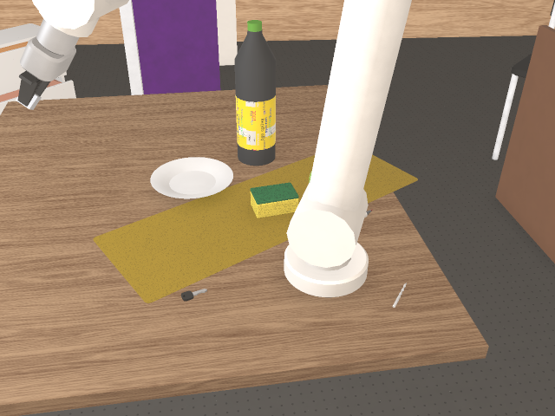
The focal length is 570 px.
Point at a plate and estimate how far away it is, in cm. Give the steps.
Position in the image: (192, 178)
Opposite edges: (151, 177), (232, 177)
Size in the image = 232 − 151 = 81 px
Physical size ≈ 17.4 cm
Depth = focal length × physical size ÷ size in the image = 570 × 17.4 ÷ 81 = 122.4 cm
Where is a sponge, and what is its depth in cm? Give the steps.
Position in the image: (274, 199)
Opposite edges: (272, 184), (277, 214)
Size in the image = √((277 − 272)² + (214 − 184)²) = 30 px
Physical size ≈ 6.3 cm
Depth = focal length × physical size ÷ size in the image = 570 × 6.3 ÷ 30 = 119.7 cm
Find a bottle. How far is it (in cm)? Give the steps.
Position in the image: (255, 98)
Opposite edges: (254, 20), (254, 165)
Size in the image = 165 − 20 = 145 px
Physical size ≈ 31.5 cm
Depth = focal length × physical size ÷ size in the image = 570 × 31.5 ÷ 145 = 123.8 cm
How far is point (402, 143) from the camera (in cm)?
294.9
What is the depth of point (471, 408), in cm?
159.8
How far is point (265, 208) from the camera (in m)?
1.118
